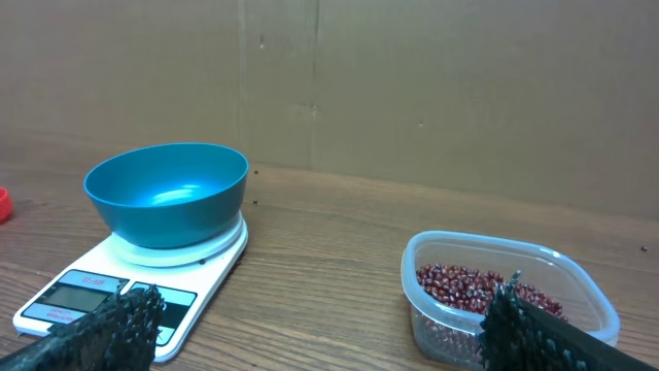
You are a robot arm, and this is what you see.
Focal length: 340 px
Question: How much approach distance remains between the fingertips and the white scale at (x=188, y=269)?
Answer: 20.0 cm along the approach axis.

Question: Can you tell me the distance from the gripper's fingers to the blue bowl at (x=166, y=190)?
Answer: Close to 40.2 cm.

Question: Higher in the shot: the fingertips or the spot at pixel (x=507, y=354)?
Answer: In the shot, the fingertips appear higher than the spot at pixel (x=507, y=354).

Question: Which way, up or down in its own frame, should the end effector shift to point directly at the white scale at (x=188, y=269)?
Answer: Go down.

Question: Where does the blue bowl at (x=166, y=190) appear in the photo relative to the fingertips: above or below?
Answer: In the photo, the blue bowl at (x=166, y=190) is above the fingertips.

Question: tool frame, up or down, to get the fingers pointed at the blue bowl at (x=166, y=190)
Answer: Go down.

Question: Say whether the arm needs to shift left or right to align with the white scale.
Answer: The white scale? left.

